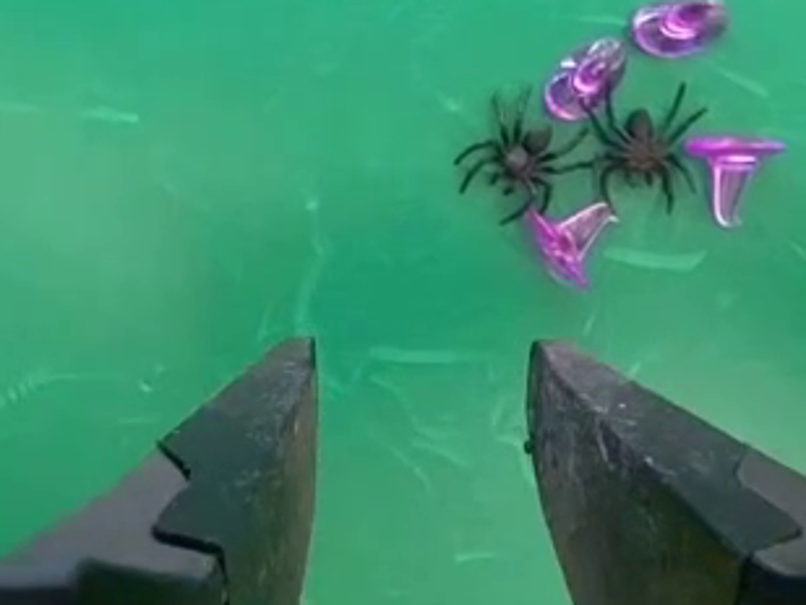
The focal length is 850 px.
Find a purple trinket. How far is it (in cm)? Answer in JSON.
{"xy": [736, 155], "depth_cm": 21.2}
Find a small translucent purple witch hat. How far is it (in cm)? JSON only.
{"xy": [676, 24], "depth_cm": 21.3}
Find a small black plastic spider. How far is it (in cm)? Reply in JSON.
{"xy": [520, 157], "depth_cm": 21.5}
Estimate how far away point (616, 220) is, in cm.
21.4
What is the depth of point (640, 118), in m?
0.213
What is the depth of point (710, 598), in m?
0.063
